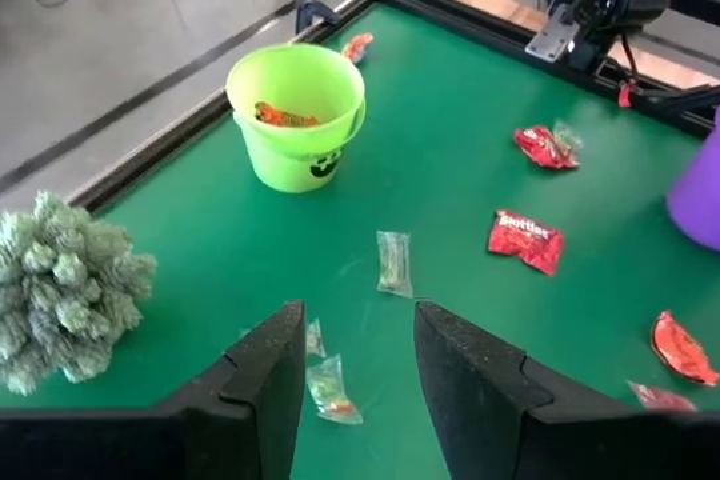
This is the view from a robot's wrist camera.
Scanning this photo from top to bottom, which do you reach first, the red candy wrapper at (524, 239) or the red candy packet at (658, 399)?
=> the red candy wrapper
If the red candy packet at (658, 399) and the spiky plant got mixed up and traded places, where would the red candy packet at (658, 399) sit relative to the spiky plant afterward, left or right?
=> left
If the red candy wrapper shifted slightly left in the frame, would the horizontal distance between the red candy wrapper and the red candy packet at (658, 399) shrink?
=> no
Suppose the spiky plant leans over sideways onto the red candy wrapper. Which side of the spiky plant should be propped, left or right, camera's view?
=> right
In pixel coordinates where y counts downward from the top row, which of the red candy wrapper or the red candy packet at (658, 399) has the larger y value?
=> the red candy packet
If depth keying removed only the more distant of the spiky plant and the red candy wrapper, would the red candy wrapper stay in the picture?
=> no
